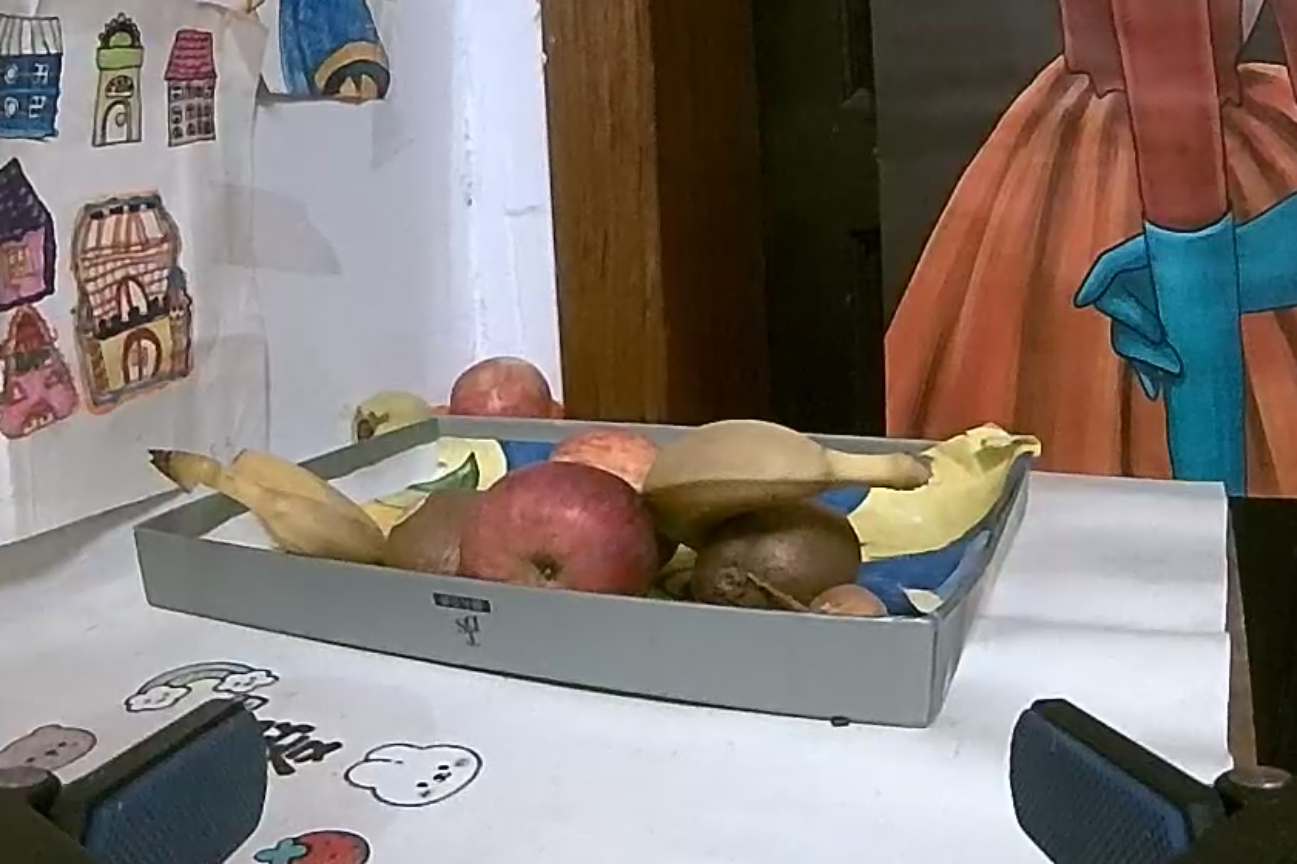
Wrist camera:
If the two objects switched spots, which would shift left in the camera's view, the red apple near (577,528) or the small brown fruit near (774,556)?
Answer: The small brown fruit.
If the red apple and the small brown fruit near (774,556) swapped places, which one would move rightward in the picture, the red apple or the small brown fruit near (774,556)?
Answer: The red apple.
